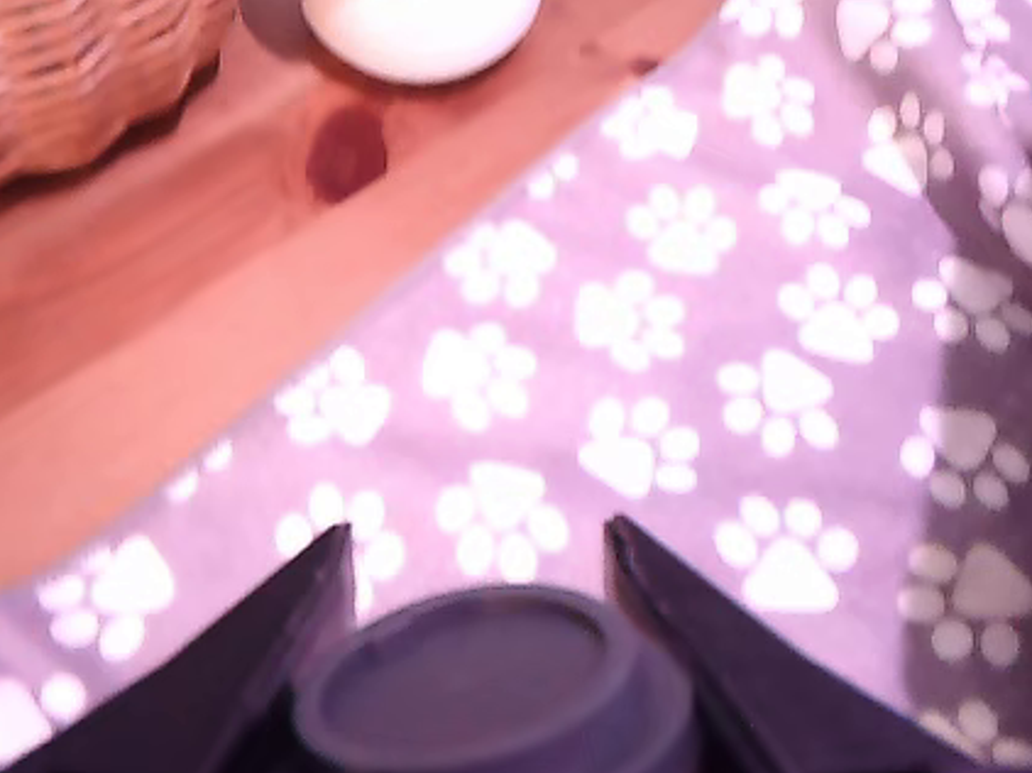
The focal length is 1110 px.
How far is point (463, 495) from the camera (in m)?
0.28
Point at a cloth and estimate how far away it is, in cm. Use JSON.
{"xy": [796, 314], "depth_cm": 32.0}
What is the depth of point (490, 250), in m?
0.33
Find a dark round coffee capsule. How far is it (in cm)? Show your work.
Pixel: (561, 739)
Opposite edges: (297, 737), (688, 737)
Span in the image = 688 − 297 = 391 px
Real span ≈ 2.9 cm
Distance = focal length × real span / span in the image = 1110 × 2.9 / 391 = 8.2 cm
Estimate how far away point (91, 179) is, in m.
0.35
